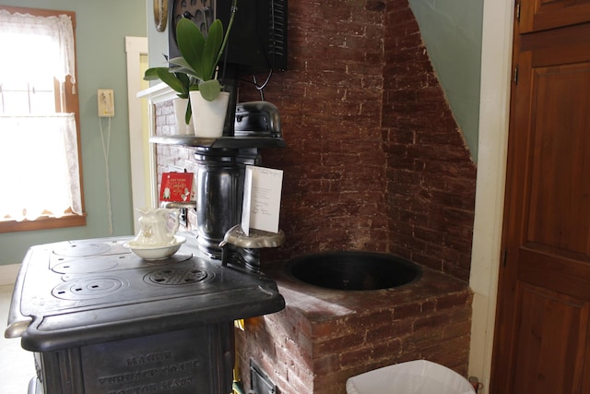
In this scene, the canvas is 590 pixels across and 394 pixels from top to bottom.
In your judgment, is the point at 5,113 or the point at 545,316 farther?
the point at 5,113

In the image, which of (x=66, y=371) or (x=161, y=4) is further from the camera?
(x=161, y=4)

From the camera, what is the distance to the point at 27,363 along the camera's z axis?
2.88 meters

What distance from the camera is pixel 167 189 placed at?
2328 millimetres

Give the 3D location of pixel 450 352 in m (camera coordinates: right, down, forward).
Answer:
(0.65, 0.65, 2.01)

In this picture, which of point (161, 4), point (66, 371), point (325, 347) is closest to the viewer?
point (66, 371)

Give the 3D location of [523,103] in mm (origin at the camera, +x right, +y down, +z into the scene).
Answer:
(852, -348, 1807)

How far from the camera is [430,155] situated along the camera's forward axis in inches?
88.5

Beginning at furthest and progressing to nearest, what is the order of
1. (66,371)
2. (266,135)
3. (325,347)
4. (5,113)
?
(5,113)
(266,135)
(325,347)
(66,371)

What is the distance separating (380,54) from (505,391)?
164cm

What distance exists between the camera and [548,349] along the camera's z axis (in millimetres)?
1770

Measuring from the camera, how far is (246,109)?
2115 mm

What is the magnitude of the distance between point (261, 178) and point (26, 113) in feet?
10.3

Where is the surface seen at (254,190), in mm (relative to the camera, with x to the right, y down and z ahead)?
(-146, -23, 1757)

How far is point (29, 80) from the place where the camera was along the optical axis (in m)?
3.98

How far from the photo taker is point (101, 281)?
5.30ft

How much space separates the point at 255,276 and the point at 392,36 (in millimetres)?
1436

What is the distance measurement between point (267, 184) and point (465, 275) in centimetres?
98

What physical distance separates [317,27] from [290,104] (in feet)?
1.30

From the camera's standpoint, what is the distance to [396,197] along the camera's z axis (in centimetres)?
249

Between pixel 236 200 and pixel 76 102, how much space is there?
2859mm

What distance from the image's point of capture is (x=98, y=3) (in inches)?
162

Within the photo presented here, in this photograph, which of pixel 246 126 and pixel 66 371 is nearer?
pixel 66 371
